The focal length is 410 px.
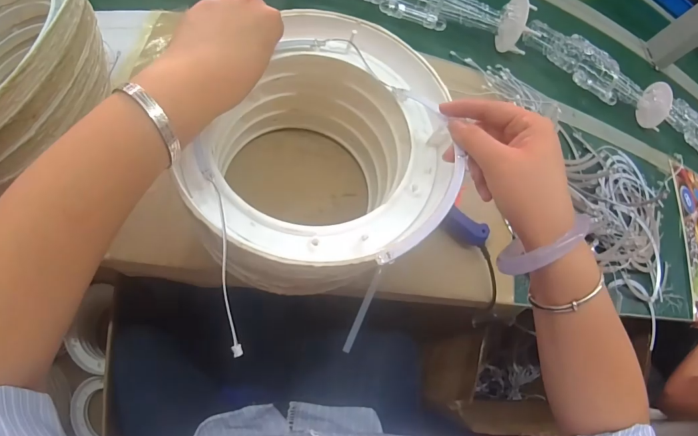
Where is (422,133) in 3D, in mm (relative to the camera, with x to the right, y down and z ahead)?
(60, -72, 335)

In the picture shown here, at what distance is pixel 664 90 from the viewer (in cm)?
57.8

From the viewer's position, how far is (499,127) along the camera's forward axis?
26.4cm

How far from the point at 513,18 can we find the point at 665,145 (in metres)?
0.457

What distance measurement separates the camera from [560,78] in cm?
62.0

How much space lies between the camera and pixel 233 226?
27.5cm

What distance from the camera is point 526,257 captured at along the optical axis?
250 millimetres

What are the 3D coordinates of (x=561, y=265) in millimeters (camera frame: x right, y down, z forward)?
(136, 28, 239)

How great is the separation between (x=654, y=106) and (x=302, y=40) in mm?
669

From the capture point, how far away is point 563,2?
690 millimetres

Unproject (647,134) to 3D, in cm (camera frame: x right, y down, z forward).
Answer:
(58.3, -19.0, 65.0)

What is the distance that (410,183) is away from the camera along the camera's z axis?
311 millimetres

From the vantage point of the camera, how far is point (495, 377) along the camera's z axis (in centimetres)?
92.3

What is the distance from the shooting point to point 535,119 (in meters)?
0.248
